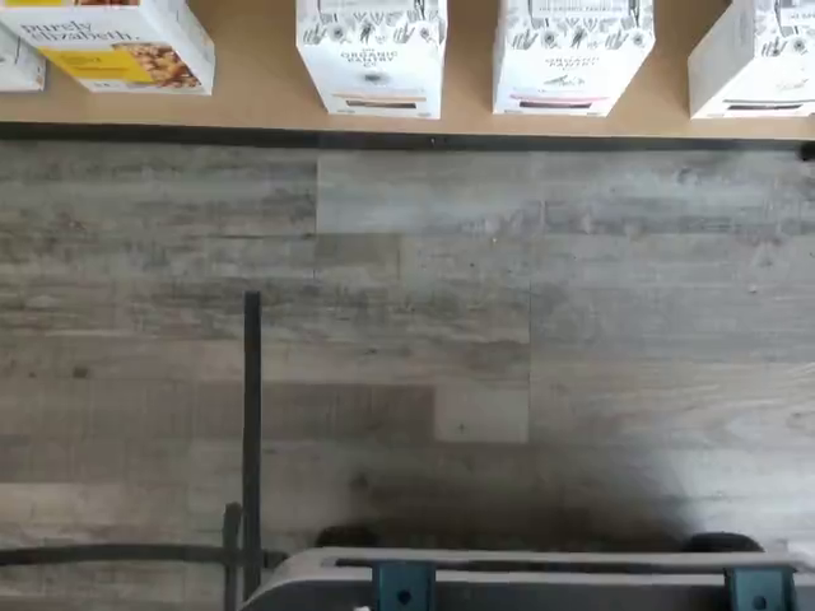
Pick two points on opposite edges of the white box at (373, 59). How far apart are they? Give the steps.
True size ≈ 12.2 cm
Edge pixels: (302, 59), (443, 59)
Apparent size = 443 - 302 = 141 px
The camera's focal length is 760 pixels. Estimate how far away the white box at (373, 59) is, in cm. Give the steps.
Depth = focal length · true size / apparent size = 760 · 12.2 / 141 = 65.8 cm
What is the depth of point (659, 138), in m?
0.816
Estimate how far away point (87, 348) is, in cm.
88.5
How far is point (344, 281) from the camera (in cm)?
87.7
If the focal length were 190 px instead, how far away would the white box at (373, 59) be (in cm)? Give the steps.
Depth = focal length · true size / apparent size = 190 · 12.2 / 141 = 16.4 cm
